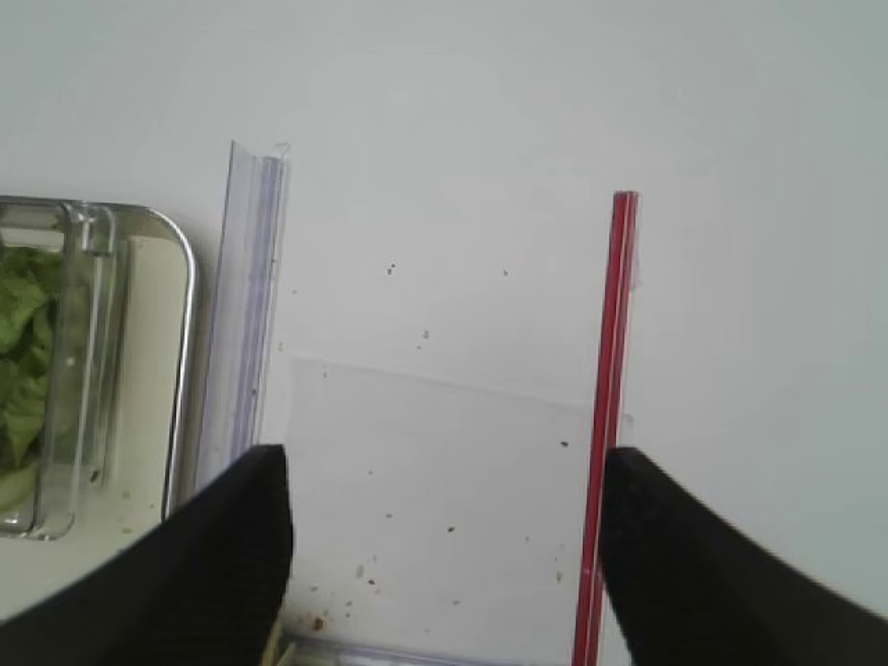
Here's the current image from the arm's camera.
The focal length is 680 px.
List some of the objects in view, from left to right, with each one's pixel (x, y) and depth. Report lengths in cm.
green leafy vegetable: [29, 278], 30.8 cm
clear plastic container: [63, 265], 27.6 cm
metal tray: [149, 231], 31.9 cm
clear plastic strip: [255, 197], 32.2 cm
clear plastic strip: [622, 251], 30.5 cm

